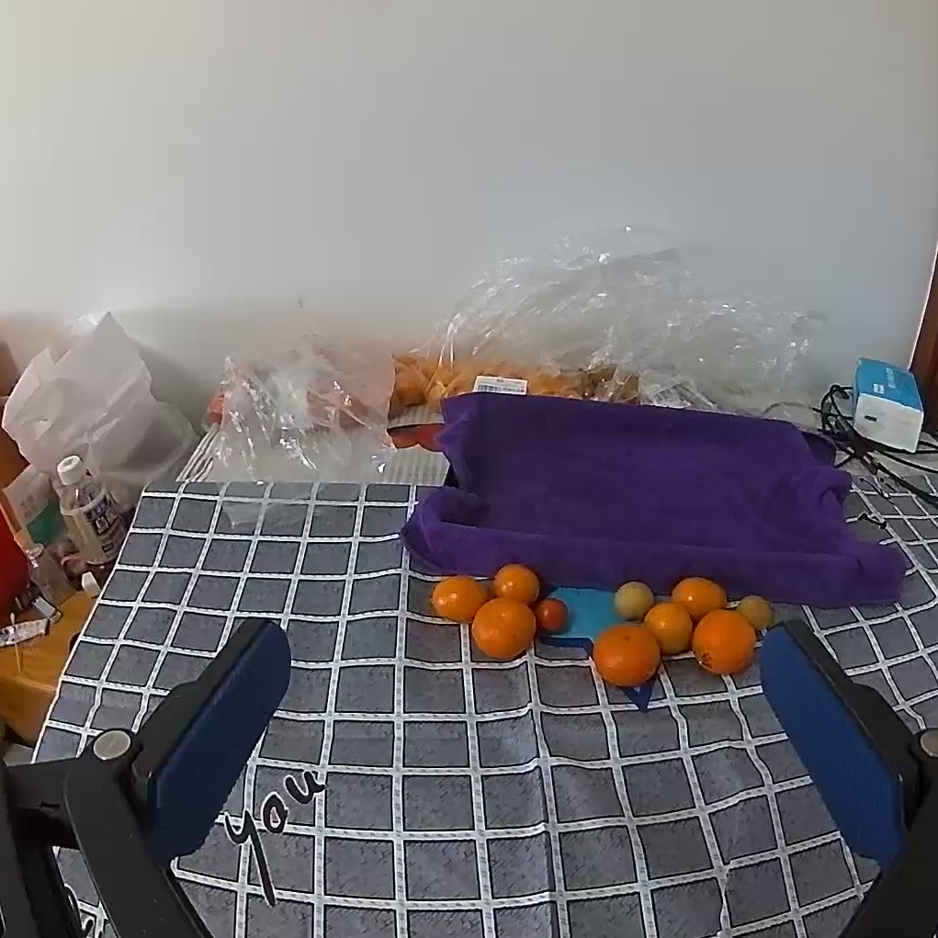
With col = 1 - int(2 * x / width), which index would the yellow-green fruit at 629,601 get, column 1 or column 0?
column 0
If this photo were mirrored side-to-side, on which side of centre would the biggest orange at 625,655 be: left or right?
left
